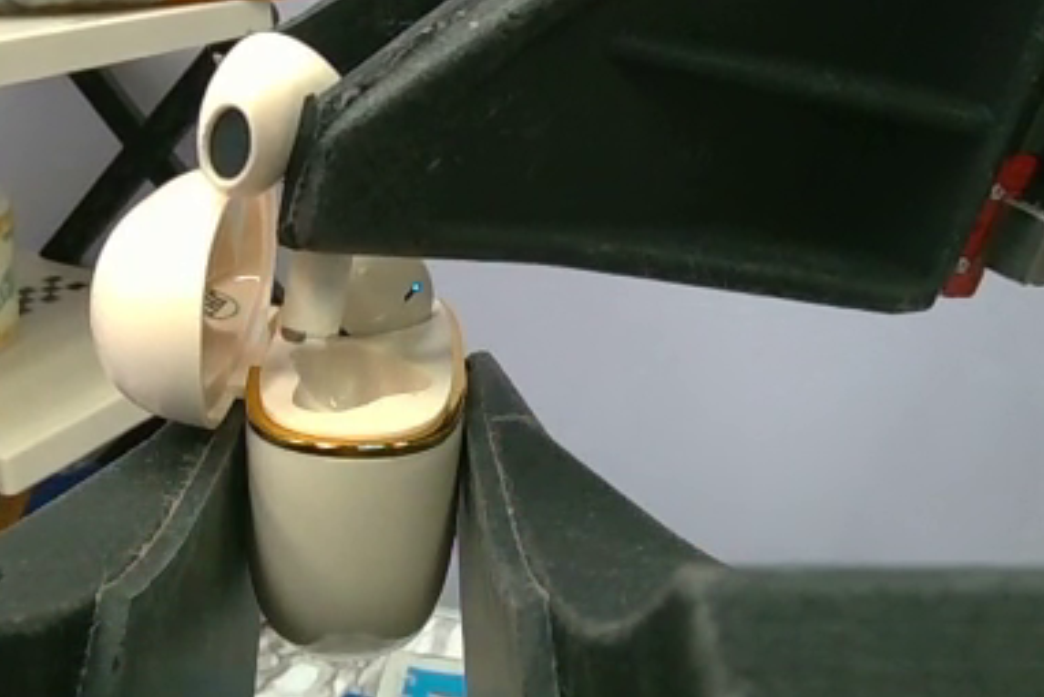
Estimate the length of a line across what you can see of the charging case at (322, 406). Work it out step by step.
Real size ≈ 5.0 cm
Opposite edges: (175, 181), (441, 589)
Size in pixels = √((441 - 175)² + (589 - 181)²) = 487 px
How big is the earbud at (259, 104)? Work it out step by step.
Real size ≈ 1.6 cm
Opposite edges: (215, 185), (294, 42)
Size in pixels = √((294 - 215)² + (185 - 42)²) = 163 px
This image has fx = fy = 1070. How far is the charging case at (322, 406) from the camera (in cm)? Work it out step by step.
Distance = focal length · real size / size in pixels = 1070 · 5.0 / 487 = 11.0 cm
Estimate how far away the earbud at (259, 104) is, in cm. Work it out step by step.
Distance = focal length · real size / size in pixels = 1070 · 1.6 / 163 = 10.5 cm
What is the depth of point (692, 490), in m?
0.751
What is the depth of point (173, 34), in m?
0.576
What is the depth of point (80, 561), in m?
0.080
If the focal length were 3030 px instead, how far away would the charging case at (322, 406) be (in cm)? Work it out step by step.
Distance = focal length · real size / size in pixels = 3030 · 5.0 / 487 = 31.1 cm
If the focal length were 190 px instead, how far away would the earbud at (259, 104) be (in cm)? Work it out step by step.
Distance = focal length · real size / size in pixels = 190 · 1.6 / 163 = 1.9 cm
